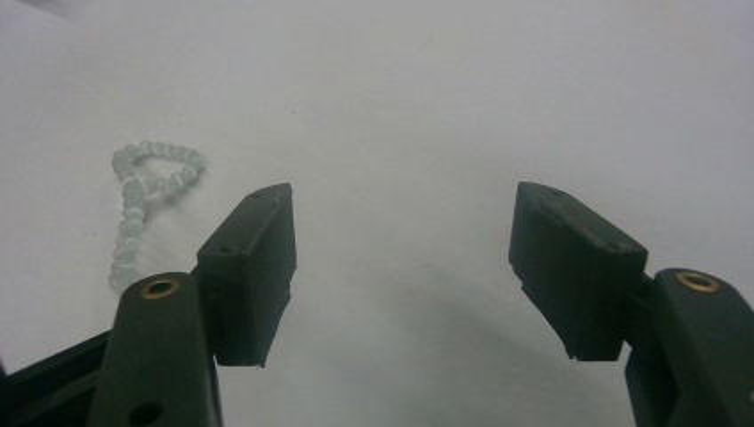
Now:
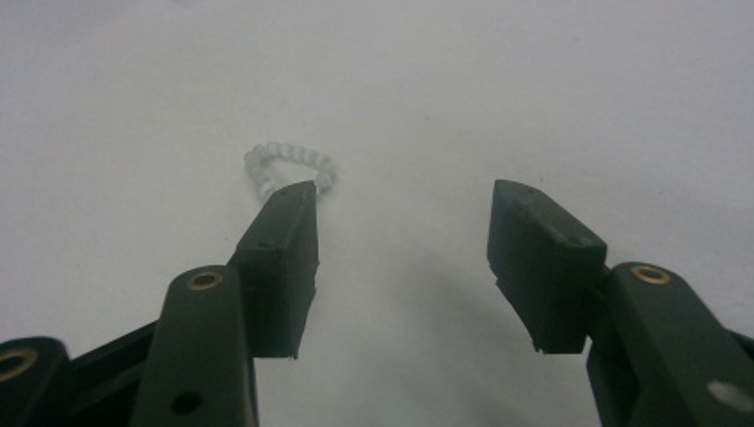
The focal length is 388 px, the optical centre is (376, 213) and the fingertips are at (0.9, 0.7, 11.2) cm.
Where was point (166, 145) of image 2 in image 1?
[39, 150]
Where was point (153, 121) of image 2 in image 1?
[27, 129]
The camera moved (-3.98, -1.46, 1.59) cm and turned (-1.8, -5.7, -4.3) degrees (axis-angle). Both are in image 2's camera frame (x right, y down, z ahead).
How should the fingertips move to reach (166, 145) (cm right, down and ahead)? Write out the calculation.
Match in image 1: (39, 150)
Lens distortion: small
With the camera's turn undone = (39, 150) rotated by (1.8, 5.7, 4.3) degrees = (105, 121)
Parallax in x = 105 - 166 = -61 px
Pixels from centre = 105 - 376 = -271 px
Depth = (focal length * move right - pixels from centre * move ahead) / parallax = (388 * (-3.98) - (-271) * 1.59) / (-61) = (-1544.24 - (-430.89)) / (-61) = -1113.35 / (-61) = 18.3 cm
Right of the camera = (x - centre x) * depth / focal length = (166 - 376) * 18.3 / 388 = -9.9 cm
Down from the camera = (y - centre y) * depth / focal length = (145 - 213) * 18.3 / 388 = -3.2 cm
Offset = (right, down, depth) - fingertips = (-9.9, -3.2, 18.3) - (0.9, 0.7, 11.2) = (-10.8, -3.9, 7.1) cm
Between the fingers? no
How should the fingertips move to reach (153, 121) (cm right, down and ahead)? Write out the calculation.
Match in image 1: (27, 129)
Lens distortion: small
With the camera's turn undone = (27, 129) rotated by (1.8, 5.7, 4.3) degrees = (96, 100)
Parallax in x = 96 - 153 = -57 px
Pixels from centre = 96 - 376 = -280 px
Depth = (focal length * move right - pixels from centre * move ahead) / parallax = (388 * (-3.98) - (-280) * 1.59) / (-57) = (-1544.24 - (-445.2)) / (-57) = -1099.04 / (-57) = 19.3 cm
Right of the camera = (x - centre x) * depth / focal length = (153 - 376) * 19.3 / 388 = -11.1 cm
Down from the camera = (y - centre y) * depth / focal length = (121 - 213) * 19.3 / 388 = -4.6 cm
Offset = (right, down, depth) - fingertips = (-11.1, -4.6, 19.3) - (0.9, 0.7, 11.2) = (-12.0, -5.3, 8.1) cm
Between the fingers? no
